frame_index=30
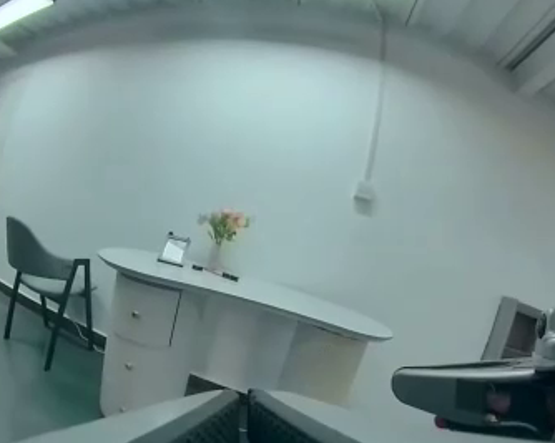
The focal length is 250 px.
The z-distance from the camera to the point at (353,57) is 1.51 m.
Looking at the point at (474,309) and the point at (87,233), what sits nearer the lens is the point at (474,309).
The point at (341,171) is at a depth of 1.40 m.
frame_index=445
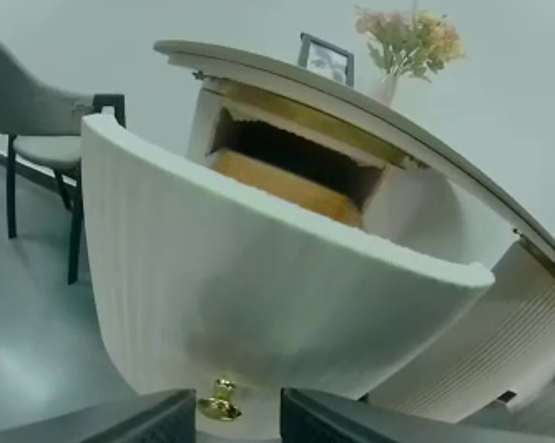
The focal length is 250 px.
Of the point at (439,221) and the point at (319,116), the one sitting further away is the point at (439,221).
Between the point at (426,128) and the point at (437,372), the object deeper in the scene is the point at (426,128).
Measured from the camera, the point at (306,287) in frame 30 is 1.31 m away.
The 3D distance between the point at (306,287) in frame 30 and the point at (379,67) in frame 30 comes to 1.44 m.
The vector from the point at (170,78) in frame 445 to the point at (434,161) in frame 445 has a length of 0.93 m.
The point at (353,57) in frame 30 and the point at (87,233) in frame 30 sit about 2.10 m from each other.
